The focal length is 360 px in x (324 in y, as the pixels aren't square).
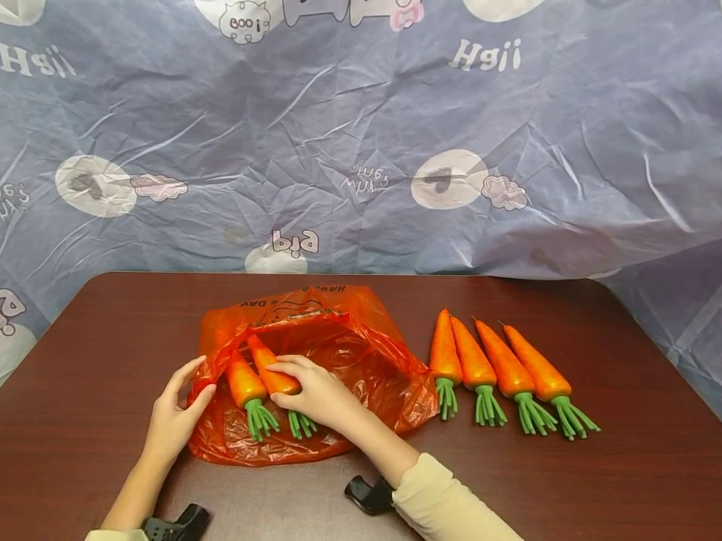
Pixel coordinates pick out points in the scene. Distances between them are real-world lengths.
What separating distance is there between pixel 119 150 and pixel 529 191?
66.0 centimetres

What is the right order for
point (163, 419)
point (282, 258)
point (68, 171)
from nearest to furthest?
point (163, 419) → point (68, 171) → point (282, 258)

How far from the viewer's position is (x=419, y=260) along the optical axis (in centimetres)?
79.7

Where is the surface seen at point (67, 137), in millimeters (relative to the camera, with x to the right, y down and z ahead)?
(-465, -236, 511)

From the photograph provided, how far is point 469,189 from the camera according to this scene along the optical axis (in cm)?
67.3

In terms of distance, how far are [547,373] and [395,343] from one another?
0.714 feet

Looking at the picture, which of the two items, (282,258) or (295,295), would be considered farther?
(282,258)

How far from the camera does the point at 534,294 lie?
71.9 cm

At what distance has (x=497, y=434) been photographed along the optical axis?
19.00 inches

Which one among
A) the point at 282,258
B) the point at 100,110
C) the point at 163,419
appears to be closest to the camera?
the point at 163,419

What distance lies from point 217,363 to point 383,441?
0.227m

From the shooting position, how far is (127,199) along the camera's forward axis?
23.75 inches

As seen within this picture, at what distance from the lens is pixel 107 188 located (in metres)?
0.582

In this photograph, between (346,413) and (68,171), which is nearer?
(346,413)

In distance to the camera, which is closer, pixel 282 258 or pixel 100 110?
pixel 100 110

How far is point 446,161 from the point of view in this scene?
0.637 m

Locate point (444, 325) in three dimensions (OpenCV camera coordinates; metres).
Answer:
(0.130, 0.097, 0.584)

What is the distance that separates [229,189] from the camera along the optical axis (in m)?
0.620

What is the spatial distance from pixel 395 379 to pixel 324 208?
35.9cm

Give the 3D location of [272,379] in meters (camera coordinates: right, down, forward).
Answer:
(-0.117, 0.162, 0.461)

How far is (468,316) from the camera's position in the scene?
0.644 metres

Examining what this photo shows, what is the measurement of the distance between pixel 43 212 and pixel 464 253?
78.6cm

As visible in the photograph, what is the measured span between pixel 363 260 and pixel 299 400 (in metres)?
0.436
